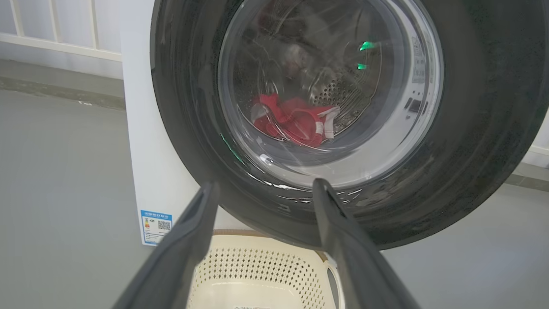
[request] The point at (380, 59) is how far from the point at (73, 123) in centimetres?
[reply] 110.7
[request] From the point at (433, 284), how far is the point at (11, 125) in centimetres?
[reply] 147.8
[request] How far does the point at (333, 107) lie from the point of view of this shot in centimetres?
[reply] 45.8
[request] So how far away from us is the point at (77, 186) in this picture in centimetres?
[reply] 66.2
